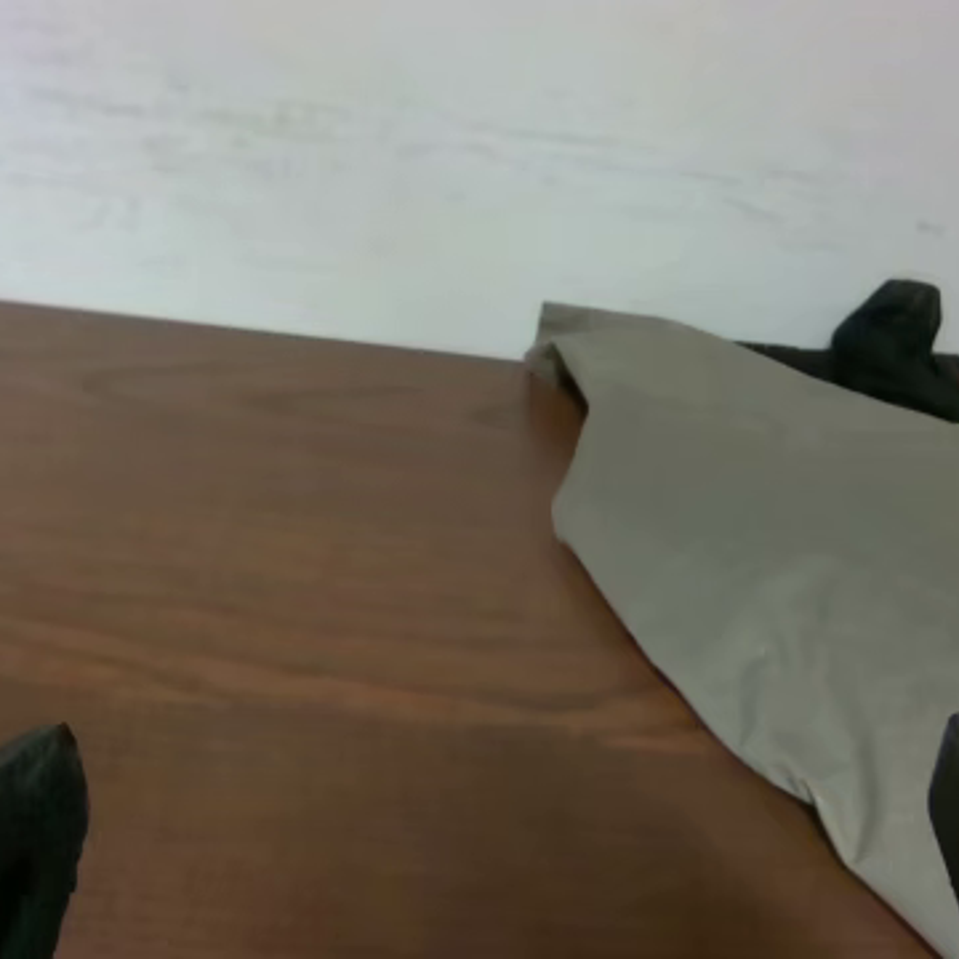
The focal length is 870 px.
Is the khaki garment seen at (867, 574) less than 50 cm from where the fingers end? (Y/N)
Y

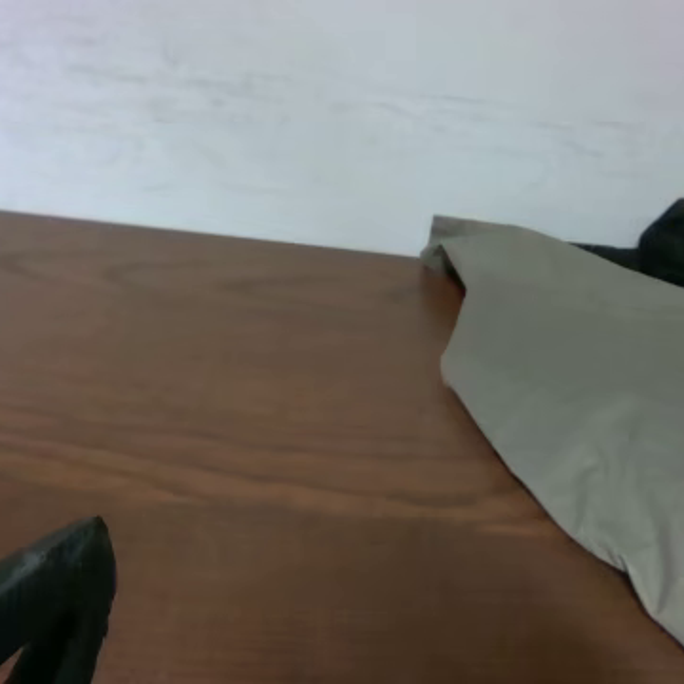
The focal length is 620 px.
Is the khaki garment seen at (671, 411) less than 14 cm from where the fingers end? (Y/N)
N

